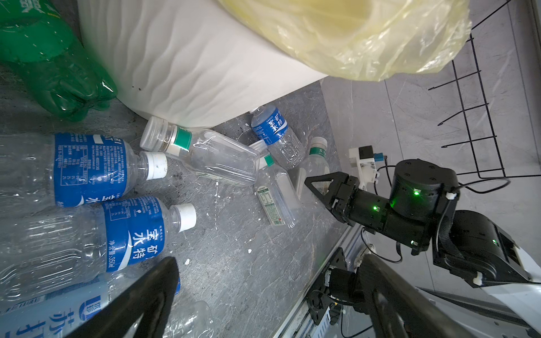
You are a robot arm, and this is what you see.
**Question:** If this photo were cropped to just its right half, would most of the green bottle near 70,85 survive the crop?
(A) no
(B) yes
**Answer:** A

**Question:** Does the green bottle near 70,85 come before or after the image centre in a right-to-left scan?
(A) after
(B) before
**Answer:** A

